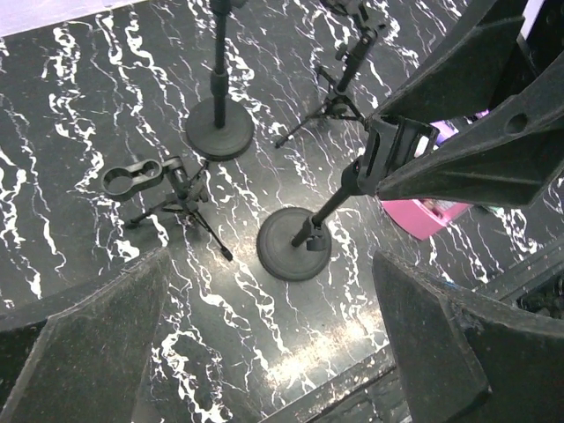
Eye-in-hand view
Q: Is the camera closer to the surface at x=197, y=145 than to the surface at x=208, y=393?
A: no
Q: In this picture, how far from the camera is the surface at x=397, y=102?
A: ~20.9 cm
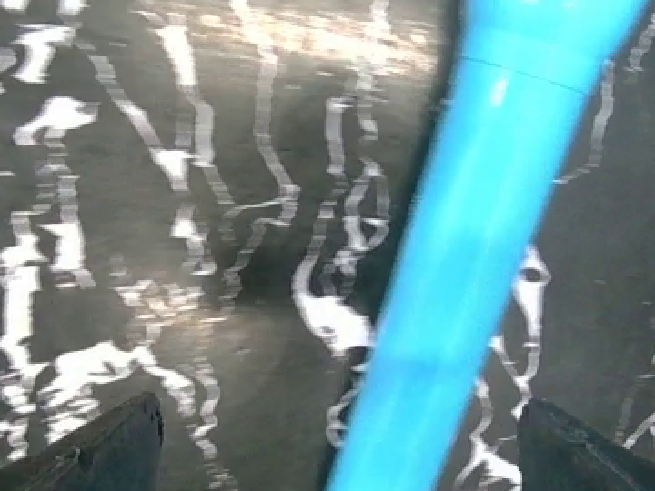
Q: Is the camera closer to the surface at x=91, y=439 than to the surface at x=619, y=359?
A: yes
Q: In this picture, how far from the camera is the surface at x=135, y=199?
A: ~22.1 cm
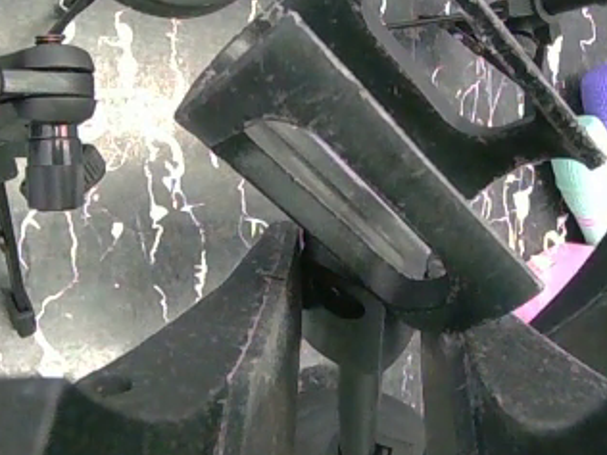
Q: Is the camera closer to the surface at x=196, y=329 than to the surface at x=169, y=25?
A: yes
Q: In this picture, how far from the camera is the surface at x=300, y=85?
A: ~9.5 cm
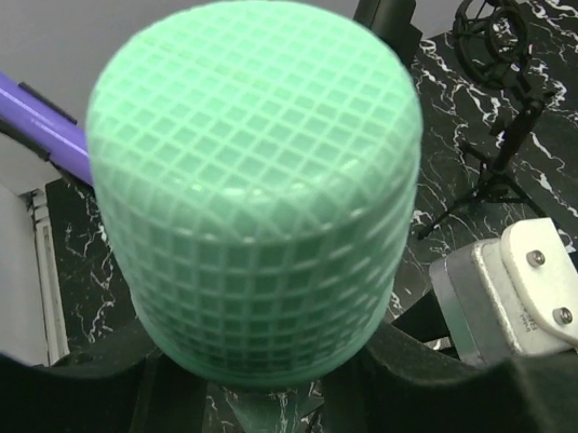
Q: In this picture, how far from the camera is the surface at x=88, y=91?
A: ~61.6 cm
